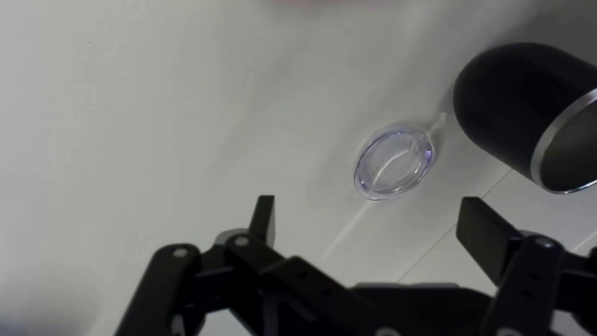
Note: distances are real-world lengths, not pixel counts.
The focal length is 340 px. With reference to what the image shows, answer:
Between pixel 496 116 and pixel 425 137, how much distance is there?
87mm

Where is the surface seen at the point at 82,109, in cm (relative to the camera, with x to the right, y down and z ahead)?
(-15.7, -4.3, 24.6)

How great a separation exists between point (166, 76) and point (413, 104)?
205 mm

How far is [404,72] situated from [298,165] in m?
0.12

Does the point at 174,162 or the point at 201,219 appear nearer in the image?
the point at 174,162

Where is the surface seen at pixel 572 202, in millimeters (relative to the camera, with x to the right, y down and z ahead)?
(346, 42, 437)

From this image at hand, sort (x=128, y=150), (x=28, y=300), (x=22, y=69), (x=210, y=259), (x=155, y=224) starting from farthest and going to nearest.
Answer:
(x=28, y=300)
(x=155, y=224)
(x=128, y=150)
(x=22, y=69)
(x=210, y=259)

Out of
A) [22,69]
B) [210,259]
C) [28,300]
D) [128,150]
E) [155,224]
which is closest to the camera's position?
[210,259]

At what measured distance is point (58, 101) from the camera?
24.0 centimetres

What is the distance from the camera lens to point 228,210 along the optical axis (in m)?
0.33

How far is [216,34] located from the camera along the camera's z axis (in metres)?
0.24

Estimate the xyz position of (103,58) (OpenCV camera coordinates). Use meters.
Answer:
(-0.133, -0.075, 0.231)

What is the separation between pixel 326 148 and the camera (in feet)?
1.02

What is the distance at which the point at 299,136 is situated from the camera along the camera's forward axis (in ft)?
0.98

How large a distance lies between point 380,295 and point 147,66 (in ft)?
0.73

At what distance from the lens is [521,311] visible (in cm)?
7.6

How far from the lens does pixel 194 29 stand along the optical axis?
0.23 metres

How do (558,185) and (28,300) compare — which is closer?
(558,185)

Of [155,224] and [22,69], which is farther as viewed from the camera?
[155,224]

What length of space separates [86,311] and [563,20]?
53.2 centimetres

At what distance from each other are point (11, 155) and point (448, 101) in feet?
1.17

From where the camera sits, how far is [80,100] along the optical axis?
0.795 feet

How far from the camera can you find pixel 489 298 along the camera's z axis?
0.09 m
